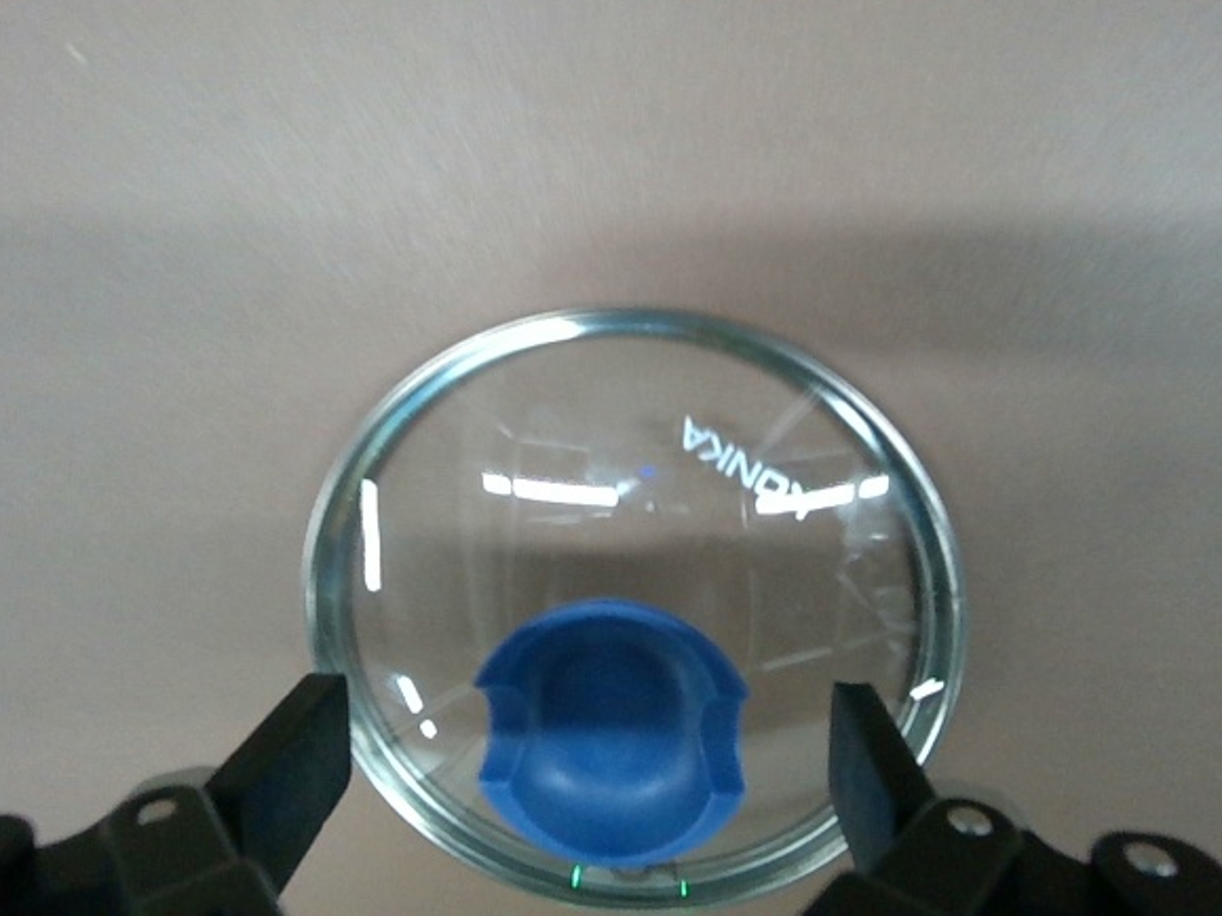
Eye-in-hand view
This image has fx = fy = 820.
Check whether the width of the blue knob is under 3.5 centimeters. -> nope
